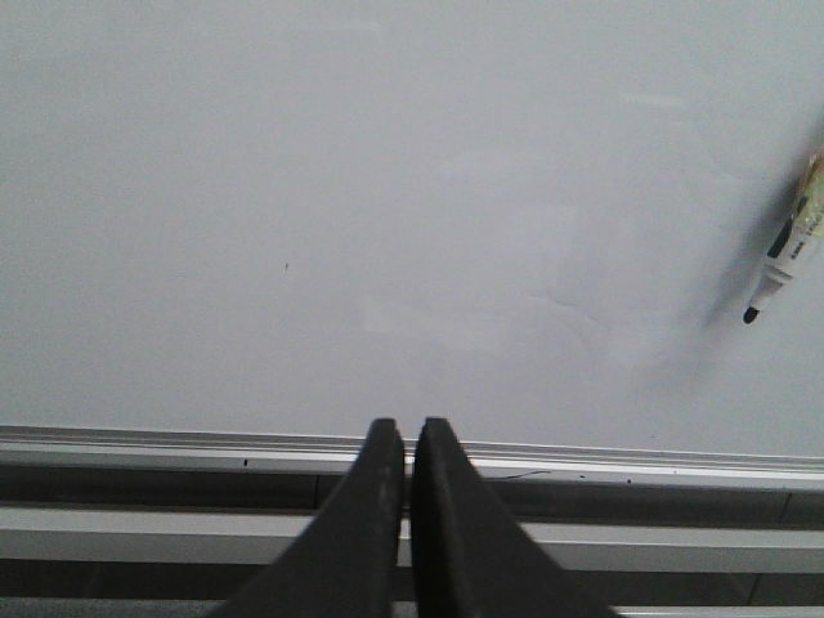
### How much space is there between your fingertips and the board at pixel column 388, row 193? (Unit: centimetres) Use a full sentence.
The board at pixel column 388, row 193 lies roughly 16.7 centimeters from the fingertips.

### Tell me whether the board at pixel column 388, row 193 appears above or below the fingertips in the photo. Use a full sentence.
The board at pixel column 388, row 193 appears above the fingertips in the photo.

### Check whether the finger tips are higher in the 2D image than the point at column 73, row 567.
Yes.

